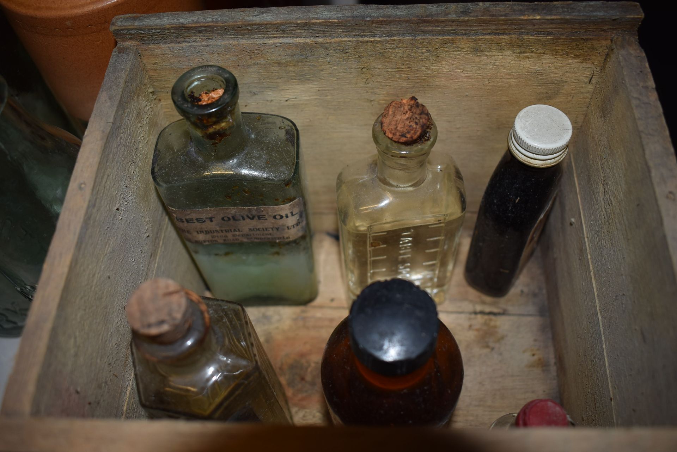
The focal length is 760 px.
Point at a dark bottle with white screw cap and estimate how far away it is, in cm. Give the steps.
Position in the image: (518, 199)
Endpoints: (484, 291), (552, 107)
Size in the image = sqrt((552 - 484)^2 + (291 - 107)^2) = 196 px
Physical size ≈ 11.0 cm
Depth = focal length * physical size / size in the image = 760 * 11.0 / 196 = 42.7 cm
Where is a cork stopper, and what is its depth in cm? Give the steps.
Position in the image: (159, 310)
Endpoints: (135, 290), (185, 333)
Size in the image = sqrt((185 - 135)^2 + (333 - 290)^2) = 66 px
Physical size ≈ 2.7 cm
Depth = focal length * physical size / size in the image = 760 * 2.7 / 66 = 31.1 cm
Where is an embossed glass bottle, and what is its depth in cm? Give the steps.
Position in the image: (237, 191)
Endpoints: (190, 69), (279, 303)
Size in the image = sqrt((279 - 190)^2 + (303 - 69)^2) = 250 px
Physical size ≈ 13.3 cm
Depth = focal length * physical size / size in the image = 760 * 13.3 / 250 = 40.4 cm
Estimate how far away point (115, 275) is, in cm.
38.0
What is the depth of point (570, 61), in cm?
40.5
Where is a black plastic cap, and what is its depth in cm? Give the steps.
Position in the image: (393, 327)
Endpoints: (392, 376), (395, 279)
Size in the image = sqrt((395 - 392)^2 + (376 - 279)^2) = 97 px
Physical size ≈ 4.0 cm
Depth = focal length * physical size / size in the image = 760 * 4.0 / 97 = 31.3 cm
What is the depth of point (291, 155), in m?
0.403
